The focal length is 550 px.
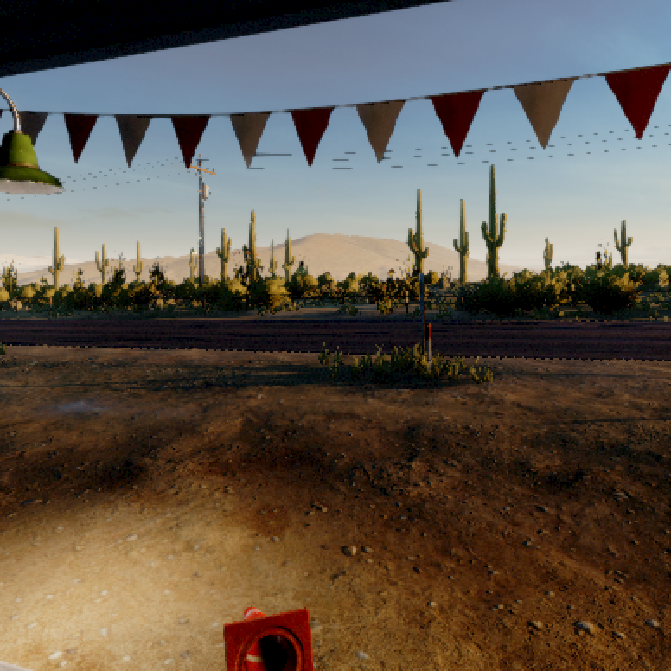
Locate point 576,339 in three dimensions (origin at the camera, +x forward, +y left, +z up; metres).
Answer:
(13.88, -5.92, -0.02)

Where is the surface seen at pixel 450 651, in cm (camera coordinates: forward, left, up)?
(330, -63, -170)

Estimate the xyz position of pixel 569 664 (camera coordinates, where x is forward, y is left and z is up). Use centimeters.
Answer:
(322, -124, -172)

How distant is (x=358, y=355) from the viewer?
12451 millimetres

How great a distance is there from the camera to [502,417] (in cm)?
749

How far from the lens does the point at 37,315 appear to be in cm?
2968

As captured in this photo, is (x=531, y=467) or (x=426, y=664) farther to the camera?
(x=531, y=467)

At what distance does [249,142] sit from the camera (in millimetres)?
3907

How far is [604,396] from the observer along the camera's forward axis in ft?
27.5

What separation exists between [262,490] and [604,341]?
10.7 metres

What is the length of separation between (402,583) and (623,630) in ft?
4.29

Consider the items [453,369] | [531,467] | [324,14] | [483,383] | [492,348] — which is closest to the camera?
[324,14]

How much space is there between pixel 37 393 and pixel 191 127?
290 inches

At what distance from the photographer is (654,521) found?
4761 millimetres

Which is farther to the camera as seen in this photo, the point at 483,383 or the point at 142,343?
the point at 142,343

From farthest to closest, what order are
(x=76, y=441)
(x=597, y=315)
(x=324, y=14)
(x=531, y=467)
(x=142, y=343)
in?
(x=597, y=315) > (x=142, y=343) > (x=76, y=441) > (x=531, y=467) > (x=324, y=14)

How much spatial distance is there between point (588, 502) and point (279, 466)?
2.95 m

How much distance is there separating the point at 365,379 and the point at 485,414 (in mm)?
2786

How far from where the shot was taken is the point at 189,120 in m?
4.02

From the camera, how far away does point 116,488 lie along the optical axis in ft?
18.0

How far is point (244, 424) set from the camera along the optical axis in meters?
7.51

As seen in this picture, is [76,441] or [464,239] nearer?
[76,441]

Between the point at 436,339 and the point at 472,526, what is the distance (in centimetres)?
996
